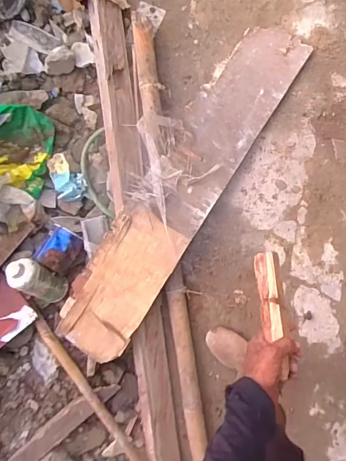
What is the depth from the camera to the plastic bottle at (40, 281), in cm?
117.4
